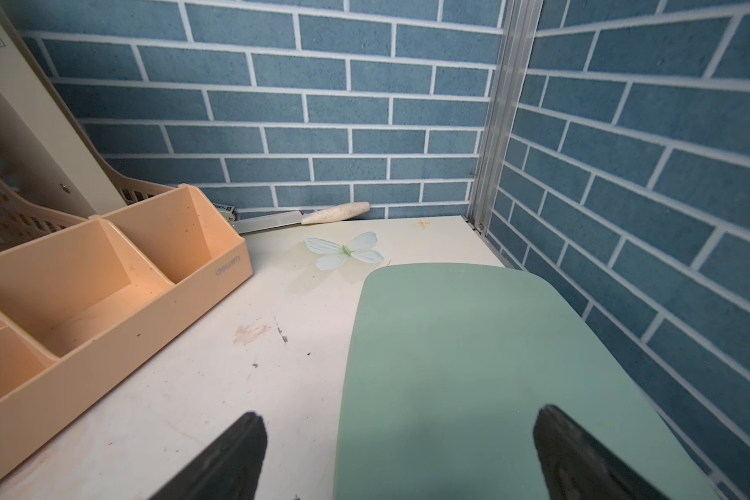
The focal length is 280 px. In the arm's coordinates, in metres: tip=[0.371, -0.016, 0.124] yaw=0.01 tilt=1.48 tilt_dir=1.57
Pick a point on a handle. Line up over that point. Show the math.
Handle: pixel (340, 212)
Going straight down, the gripper lands: below the picture
Offset right in the picture ≈ -0.082 m
Offset up in the picture ≈ 0.369 m
Picture right, in the arm's axes = (cos(yaw), sin(yaw)) = (cos(0.01), sin(0.01)) = (1.000, 0.010)
Picture up, in the arm's axes = (-sin(yaw), cos(yaw)) = (-0.010, 1.000)
Move = offset right × picture right + offset up × picture up = -0.082 × (1.000, 0.010) + 0.369 × (-0.010, 1.000) = (-0.086, 0.368) m
Goal = tip + move = (0.371, -0.016) + (-0.086, 0.368) = (0.285, 0.352) m
Distance to move = √((-0.086)² + 0.368²) = 0.378 m
Already lined up (within 0.02 m)? 0.378 ≥ 0.02, so no
